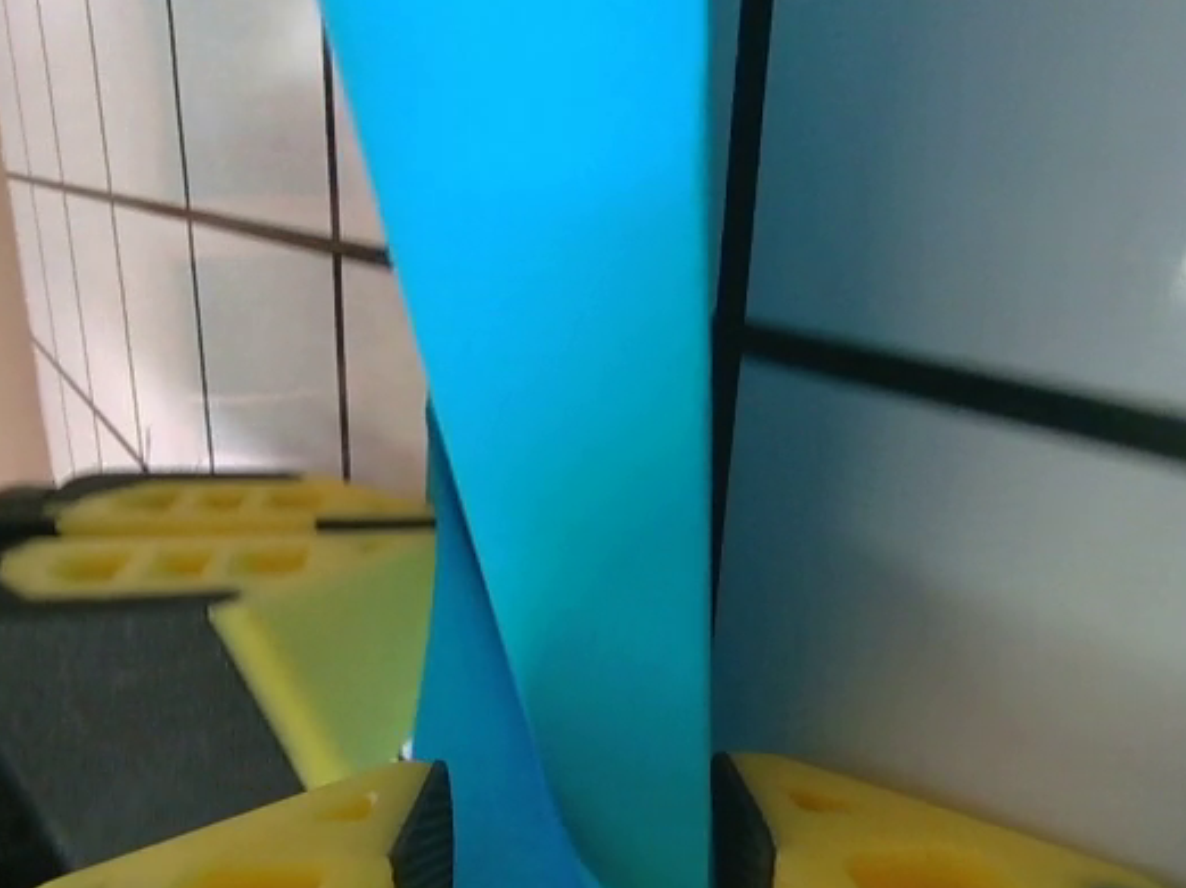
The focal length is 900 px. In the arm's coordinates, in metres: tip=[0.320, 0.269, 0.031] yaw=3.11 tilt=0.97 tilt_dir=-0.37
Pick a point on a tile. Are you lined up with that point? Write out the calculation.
Tile: pixel (383, 360)
Spot straight below the gripper: (719, 747)
Gap right in the picture ≈ -0.080 m
Gap up in the picture ≈ 0.041 m
Picture right, in the arm's axes = (cos(yaw), sin(yaw)) = (cos(3.11), sin(3.11)) = (-1.000, 0.032)
Picture up, in the arm's axes = (-sin(yaw), cos(yaw)) = (-0.032, -1.000)
Move = gap right * picture right + gap up * picture up = -0.080 * (-1.000, 0.032) + 0.041 * (-0.032, -1.000) = (0.079, -0.044) m
Goal = tip + move = (0.320, 0.269) + (0.079, -0.044) = (0.399, 0.225) m
Length of the move = sqrt(0.079^2 + (-0.044)^2) = 0.090 m
Lined up (within 0.02 m)? 0.090 >= 0.02, so no
